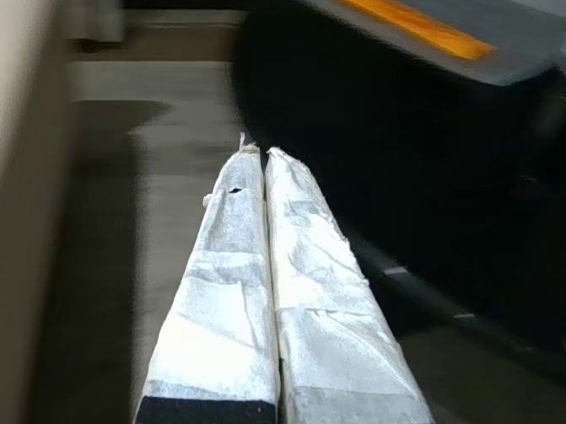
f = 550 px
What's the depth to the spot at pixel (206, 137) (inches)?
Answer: 48.9 in
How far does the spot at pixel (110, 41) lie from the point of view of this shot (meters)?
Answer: 1.562 m
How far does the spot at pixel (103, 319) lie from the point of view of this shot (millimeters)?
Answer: 857 mm
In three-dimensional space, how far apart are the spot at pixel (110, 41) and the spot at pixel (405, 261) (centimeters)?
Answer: 139.9 cm
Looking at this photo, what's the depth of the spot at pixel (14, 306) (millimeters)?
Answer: 542 mm
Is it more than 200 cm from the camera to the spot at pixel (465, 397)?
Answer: No
